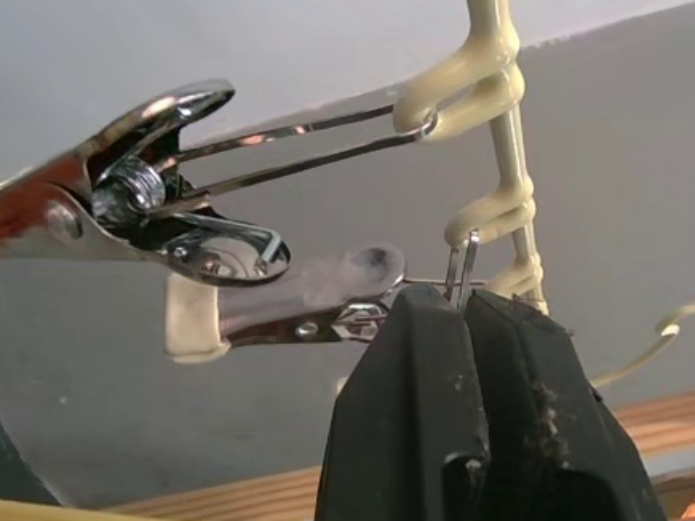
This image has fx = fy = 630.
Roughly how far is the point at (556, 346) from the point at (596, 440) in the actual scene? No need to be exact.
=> 14 millimeters
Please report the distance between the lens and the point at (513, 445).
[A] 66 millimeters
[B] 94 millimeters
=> [A]
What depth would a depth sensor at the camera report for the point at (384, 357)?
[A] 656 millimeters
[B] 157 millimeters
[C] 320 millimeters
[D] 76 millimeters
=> [D]
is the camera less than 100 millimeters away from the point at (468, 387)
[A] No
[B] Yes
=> [B]
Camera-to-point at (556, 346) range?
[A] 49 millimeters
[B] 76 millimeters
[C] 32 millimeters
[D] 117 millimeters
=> [B]
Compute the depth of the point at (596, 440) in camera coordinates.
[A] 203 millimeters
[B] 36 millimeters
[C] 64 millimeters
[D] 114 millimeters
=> [C]
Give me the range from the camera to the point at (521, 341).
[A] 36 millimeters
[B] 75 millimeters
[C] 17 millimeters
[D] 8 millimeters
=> [B]
